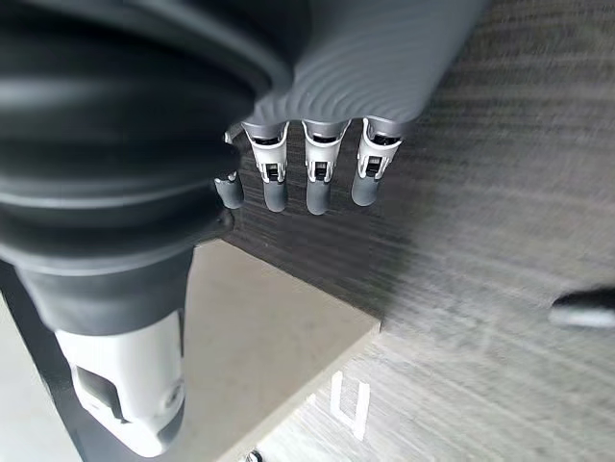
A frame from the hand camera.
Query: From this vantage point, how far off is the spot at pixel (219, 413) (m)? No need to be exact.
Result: around 0.57 m
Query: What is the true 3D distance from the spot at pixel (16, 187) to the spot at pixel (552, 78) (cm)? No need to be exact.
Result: around 63 cm
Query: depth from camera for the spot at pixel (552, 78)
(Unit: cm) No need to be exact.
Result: around 44 cm
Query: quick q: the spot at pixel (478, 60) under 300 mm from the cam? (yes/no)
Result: no
